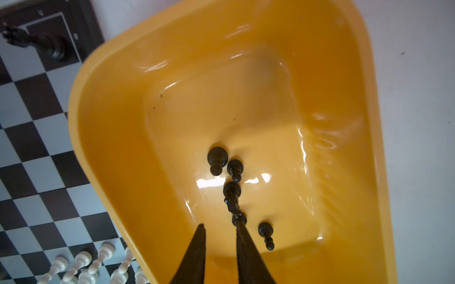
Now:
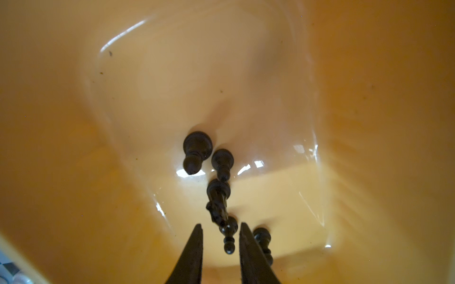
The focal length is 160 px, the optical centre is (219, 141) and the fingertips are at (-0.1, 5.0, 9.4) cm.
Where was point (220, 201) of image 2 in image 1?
[233, 197]
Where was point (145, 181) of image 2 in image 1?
[178, 183]
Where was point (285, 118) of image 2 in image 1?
[280, 138]
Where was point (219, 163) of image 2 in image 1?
[232, 169]
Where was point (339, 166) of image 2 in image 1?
[321, 173]
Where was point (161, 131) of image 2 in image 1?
[191, 147]
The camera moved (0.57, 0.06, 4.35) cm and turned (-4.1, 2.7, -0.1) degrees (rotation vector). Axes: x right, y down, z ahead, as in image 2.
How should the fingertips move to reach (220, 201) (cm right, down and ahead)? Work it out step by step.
Same point in image 1: (233, 197)
Lens distortion: small
Corrected for the turn = (233, 197) rotated by (4.1, -2.7, 0.1) degrees = (225, 184)
Parallax in y = 184 − 201 = -17 px
Pixels from centre = 184 − 141 = 43 px
Depth = (focal length × move down − pixels from centre × move ahead) ÷ parallax = (160 × 0.06 − 43 × 4.35) ÷ (-17) = (9.6 − 187.05) ÷ (-17) = -177.45 ÷ (-17) = 10.4 cm
Right of the camera ≈ 0.1 cm
Down from the camera ≈ 3.7 cm
Offset = (right, down, depth) − fingertips = (0.1, 3.7, 10.4) − (-0.1, 5.0, 9.4) = (0.2, -1.3, 1.0) cm
Between the fingers? maybe
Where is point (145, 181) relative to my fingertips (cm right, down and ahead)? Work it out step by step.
Same point in image 1: (178, 183)
Lens distortion: small
Corrected for the turn = (178, 183) rotated by (4.1, -2.7, 0.1) degrees = (171, 171)
Parallax in x = 171 − 145 = 26 px
Pixels from centre = 171 − 219 = -48 px
Depth = (focal length × move right − pixels from centre × move ahead) ÷ parallax = (160 × 0.57 − (-48) × 4.35) ÷ 26 = (91.2 − (-208.8)) ÷ 26 = 300 ÷ 26 = 11.5 cm
Right of the camera = (x − centre x) × depth ÷ focal length = (145 − 219) × 11.5 ÷ 160 = -5.3 cm
Down from the camera = (y − centre y) × depth ÷ focal length = (181 − 141) × 11.5 ÷ 160 = 2.9 cm
Offset = (right, down, depth) − fingertips = (-5.3, 2.9, 11.5) − (-0.1, 5.0, 9.4) = (-5.2, -2.1, 2.1) cm
Between the fingers? no
